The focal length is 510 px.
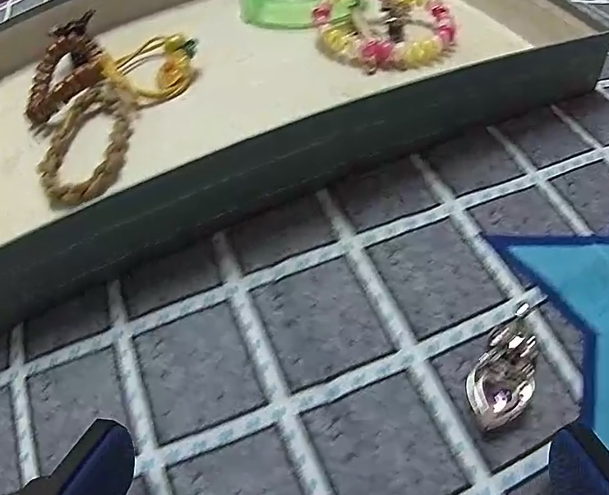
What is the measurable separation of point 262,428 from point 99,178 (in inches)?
4.54

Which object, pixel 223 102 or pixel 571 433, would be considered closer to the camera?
pixel 571 433

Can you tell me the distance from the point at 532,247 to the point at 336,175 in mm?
72

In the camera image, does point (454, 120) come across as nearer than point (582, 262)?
No

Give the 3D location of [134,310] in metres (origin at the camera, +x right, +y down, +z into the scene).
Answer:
(-0.054, 0.019, 0.155)

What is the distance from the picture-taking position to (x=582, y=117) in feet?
0.654

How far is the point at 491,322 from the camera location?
0.141 m

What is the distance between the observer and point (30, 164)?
0.675ft

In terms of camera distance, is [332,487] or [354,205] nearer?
[332,487]

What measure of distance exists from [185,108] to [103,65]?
56 millimetres

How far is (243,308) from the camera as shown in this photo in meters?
0.151

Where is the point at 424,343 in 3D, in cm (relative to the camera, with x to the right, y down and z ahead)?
(3.4, 2.7, 13.9)

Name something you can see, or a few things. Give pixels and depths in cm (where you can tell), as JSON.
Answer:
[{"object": "purple stone", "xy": [502, 375], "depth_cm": 12.6}, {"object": "grey checked mat", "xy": [252, 375], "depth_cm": 13.7}, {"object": "green-sided tray", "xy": [285, 165], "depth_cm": 16.2}, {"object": "pink-and-yellow bead bracelet", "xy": [387, 25]}]

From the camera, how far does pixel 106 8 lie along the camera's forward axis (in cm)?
27.7

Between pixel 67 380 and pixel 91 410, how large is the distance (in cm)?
1.4

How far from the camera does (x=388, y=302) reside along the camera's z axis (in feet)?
0.488

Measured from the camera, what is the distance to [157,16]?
0.938ft

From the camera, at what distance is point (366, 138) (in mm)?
169
